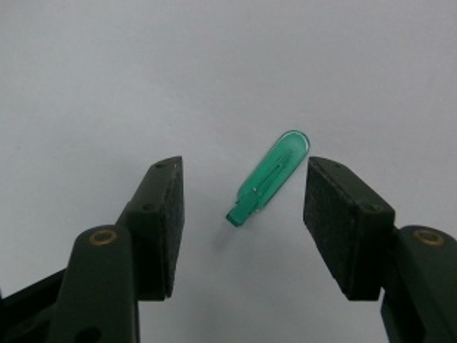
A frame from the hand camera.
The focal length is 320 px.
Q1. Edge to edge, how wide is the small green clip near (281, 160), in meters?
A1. 0.015 m.

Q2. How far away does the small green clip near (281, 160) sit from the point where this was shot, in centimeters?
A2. 15.2 cm.

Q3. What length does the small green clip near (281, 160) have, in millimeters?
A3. 53 mm.

